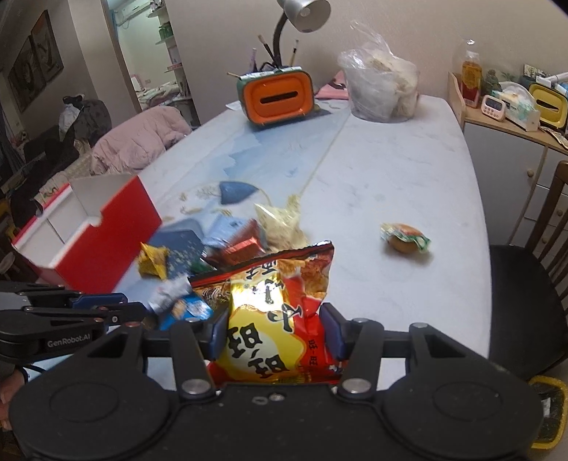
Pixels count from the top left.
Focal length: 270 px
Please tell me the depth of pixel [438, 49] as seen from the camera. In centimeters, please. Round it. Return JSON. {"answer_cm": 70}
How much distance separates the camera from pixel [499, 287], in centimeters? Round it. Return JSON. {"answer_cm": 54}
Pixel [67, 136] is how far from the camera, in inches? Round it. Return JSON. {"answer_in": 61}
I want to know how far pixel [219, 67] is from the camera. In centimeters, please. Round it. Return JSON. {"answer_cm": 114}
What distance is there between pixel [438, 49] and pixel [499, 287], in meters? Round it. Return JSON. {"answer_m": 0.81}
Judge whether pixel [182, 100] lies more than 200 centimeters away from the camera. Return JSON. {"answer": true}
